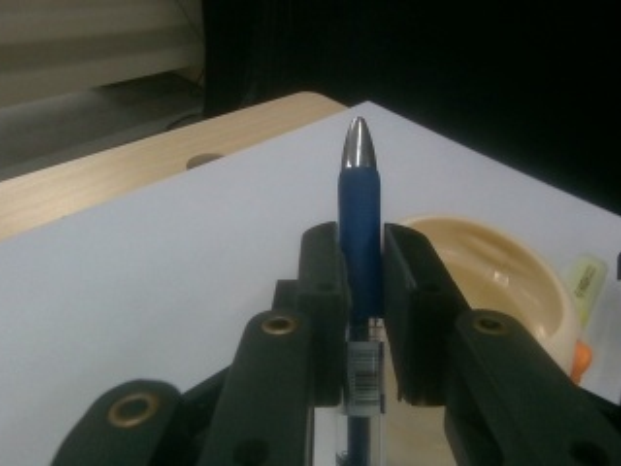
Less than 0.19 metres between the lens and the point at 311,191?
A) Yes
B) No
B)
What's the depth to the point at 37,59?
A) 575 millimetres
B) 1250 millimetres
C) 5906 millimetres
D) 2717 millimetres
B)
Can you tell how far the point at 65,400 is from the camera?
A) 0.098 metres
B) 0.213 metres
B)
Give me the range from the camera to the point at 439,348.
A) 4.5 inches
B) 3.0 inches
B)
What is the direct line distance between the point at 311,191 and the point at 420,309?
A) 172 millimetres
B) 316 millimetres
B)
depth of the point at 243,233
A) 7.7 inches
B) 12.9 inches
B)
